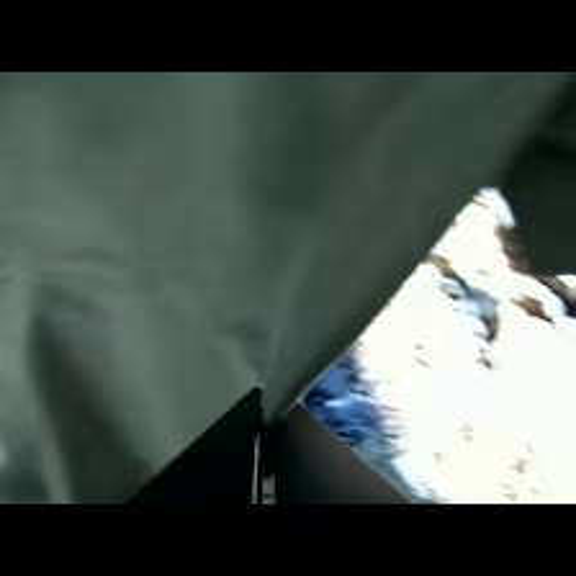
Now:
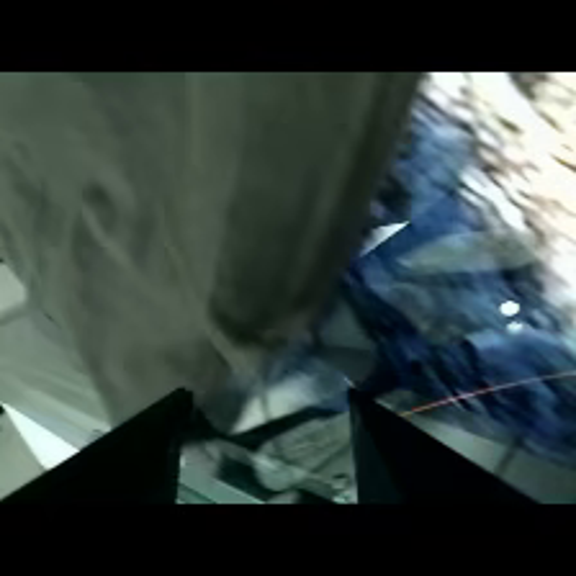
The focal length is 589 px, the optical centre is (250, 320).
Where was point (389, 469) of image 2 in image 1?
on the gripper
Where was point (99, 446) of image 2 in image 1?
on the gripper
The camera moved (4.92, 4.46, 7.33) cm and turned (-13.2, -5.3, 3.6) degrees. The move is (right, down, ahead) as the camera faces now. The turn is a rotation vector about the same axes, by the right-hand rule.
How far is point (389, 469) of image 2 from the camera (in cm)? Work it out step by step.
Match in image 1: it moves with the camera, so can't triangulate
Depth ≈ 12.6 cm
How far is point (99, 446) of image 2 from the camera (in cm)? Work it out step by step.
Match in image 1: it moves with the camera, so can't triangulate
Depth ≈ 12.5 cm
